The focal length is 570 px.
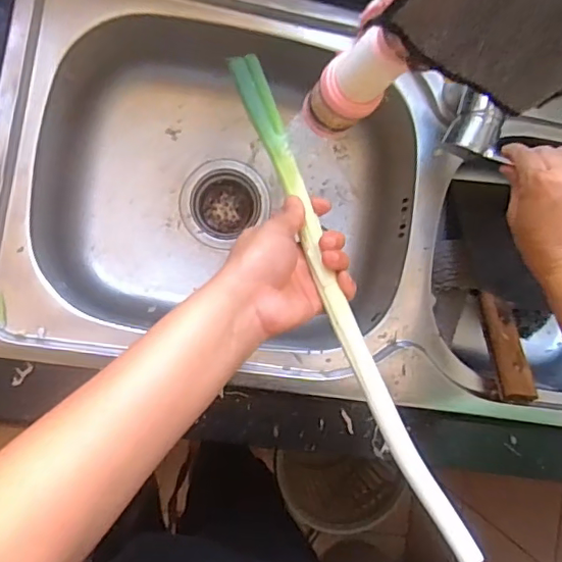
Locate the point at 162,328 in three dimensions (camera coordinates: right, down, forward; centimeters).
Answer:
(-7.5, 3.0, 36.2)

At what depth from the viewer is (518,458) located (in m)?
0.608

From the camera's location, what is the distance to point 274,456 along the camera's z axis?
1094 mm

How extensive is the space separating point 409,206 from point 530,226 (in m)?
0.160

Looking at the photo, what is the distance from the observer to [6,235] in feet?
1.708

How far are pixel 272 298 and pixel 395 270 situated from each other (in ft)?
0.828

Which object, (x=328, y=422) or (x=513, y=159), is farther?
(x=328, y=422)

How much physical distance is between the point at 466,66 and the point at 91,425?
0.264 metres

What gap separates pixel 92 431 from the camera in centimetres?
31.4

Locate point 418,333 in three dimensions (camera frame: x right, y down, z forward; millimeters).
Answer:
(143, 53, 593)

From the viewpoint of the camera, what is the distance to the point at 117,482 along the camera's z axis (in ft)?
1.041

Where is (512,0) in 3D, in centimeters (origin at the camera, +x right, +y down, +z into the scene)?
(9.4, -11.4, 22.6)

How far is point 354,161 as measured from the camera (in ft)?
2.323

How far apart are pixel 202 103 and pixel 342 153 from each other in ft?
0.602

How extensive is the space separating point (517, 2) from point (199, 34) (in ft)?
1.671

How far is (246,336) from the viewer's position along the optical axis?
37.6cm

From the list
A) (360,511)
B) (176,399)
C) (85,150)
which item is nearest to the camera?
(176,399)

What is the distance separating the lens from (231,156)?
704 millimetres

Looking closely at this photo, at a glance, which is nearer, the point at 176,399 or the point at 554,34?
the point at 554,34

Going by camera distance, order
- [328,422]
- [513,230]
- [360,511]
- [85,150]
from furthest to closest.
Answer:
[360,511] > [85,150] > [328,422] > [513,230]

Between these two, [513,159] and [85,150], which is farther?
[85,150]

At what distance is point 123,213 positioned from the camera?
675 millimetres

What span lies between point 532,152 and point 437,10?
295mm
